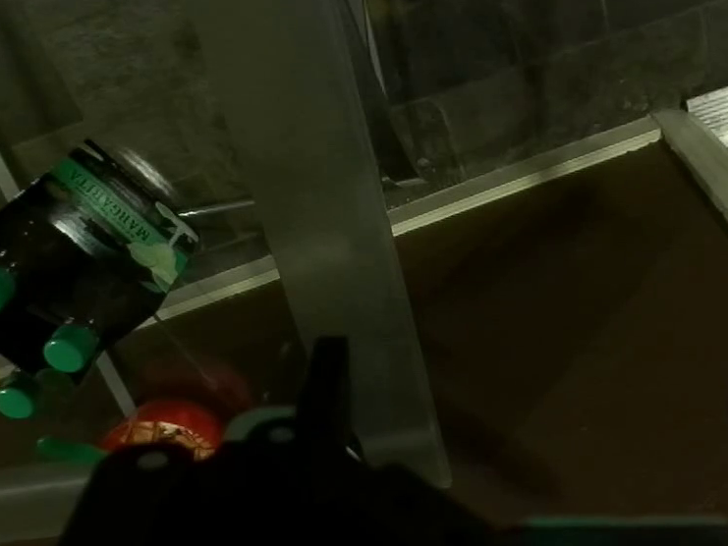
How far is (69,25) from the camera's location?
1.311m

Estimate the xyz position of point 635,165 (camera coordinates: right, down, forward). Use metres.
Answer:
(0.469, -0.186, 1.219)

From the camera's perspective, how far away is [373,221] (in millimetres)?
574

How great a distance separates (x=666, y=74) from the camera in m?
1.245

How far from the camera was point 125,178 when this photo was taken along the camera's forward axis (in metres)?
0.556

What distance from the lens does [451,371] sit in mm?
911

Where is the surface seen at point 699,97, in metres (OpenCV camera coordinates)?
(0.599, -0.314, 1.256)

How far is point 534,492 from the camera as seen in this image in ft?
2.270

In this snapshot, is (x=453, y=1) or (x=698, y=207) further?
(x=453, y=1)

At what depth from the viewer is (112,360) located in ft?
2.249

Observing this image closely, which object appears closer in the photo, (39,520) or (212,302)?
(39,520)

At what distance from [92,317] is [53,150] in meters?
1.084

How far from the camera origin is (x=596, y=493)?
0.664 meters

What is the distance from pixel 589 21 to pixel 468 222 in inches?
15.73

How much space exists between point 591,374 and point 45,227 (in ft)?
1.932

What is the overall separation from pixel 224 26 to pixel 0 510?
0.642 metres

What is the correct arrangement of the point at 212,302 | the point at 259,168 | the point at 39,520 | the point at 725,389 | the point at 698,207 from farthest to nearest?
the point at 212,302, the point at 698,207, the point at 39,520, the point at 725,389, the point at 259,168
